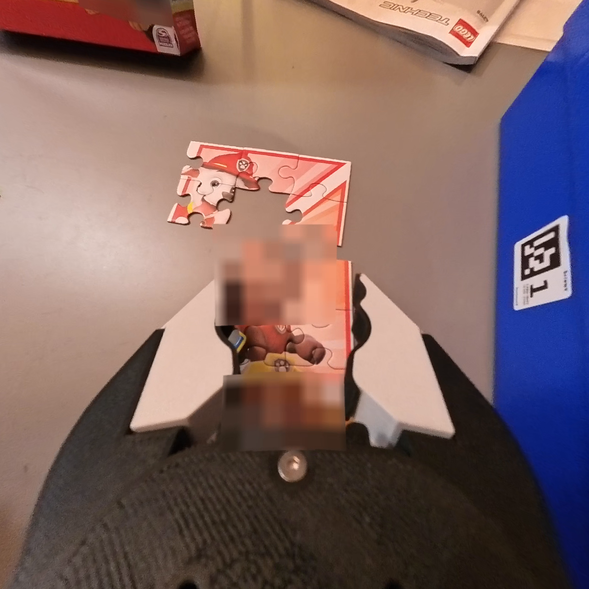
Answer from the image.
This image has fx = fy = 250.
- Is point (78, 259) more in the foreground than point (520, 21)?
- Yes
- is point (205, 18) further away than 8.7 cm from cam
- Yes
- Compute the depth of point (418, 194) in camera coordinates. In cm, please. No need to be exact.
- 17 cm
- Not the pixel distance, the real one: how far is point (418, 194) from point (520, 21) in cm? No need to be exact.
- 20 cm
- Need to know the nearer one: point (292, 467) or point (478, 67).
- Point (292, 467)
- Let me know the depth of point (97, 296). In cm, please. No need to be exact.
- 15 cm
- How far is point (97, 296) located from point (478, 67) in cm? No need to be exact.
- 33 cm
